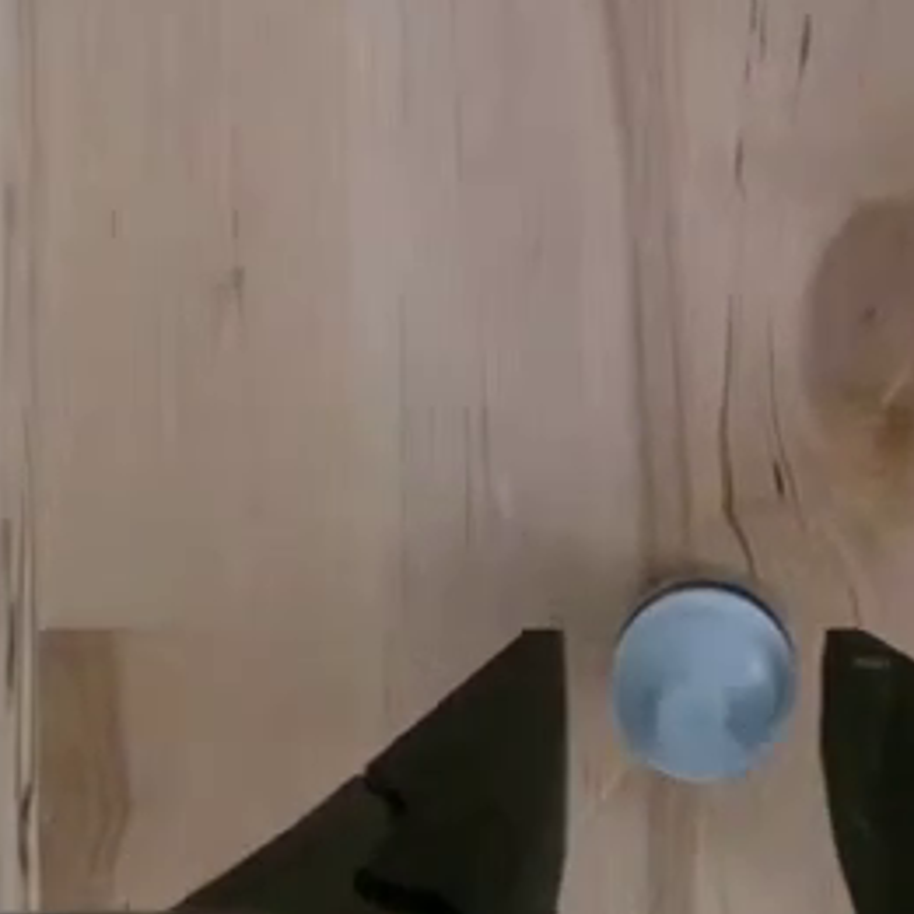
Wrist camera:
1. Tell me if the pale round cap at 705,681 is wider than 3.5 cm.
No
